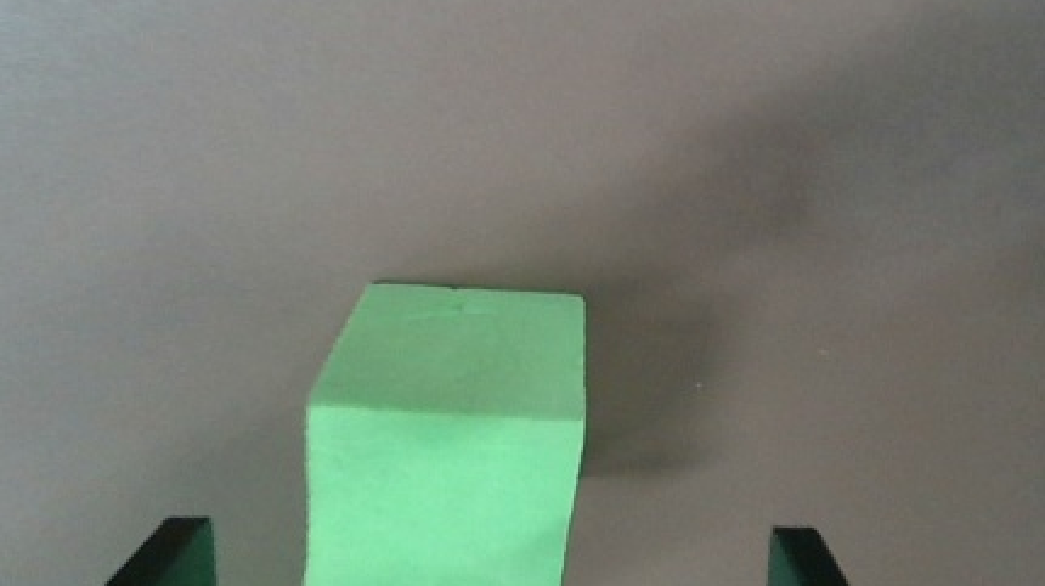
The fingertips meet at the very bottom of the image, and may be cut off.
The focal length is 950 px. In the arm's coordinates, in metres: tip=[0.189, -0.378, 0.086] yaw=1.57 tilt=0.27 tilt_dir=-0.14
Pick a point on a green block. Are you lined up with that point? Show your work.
Green block: at (450, 395)
Where the gripper would land: (507, 461)
Offset right in the image ≈ -0.012 m
Offset up in the image ≈ 0.011 m
Image right, in the arm's axes = (cos(yaw), sin(yaw)) = (cos(1.57), sin(1.57)) = (0.001, 1.000)
Image up, in the arm's axes = (-sin(yaw), cos(yaw)) = (-1.000, 0.001)
Move = offset right × image right + offset up × image up = -0.012 × (0.001, 1.000) + 0.011 × (-1.000, 0.001) = (-0.011, -0.012) m
Target = tip + move = (0.189, -0.378) + (-0.011, -0.012) = (0.178, -0.390) m
Length of the move = √((-0.011)² + (-0.012)²) = 0.016 m
Lined up (within 0.02 m)? 0.016 < 0.02, so yes
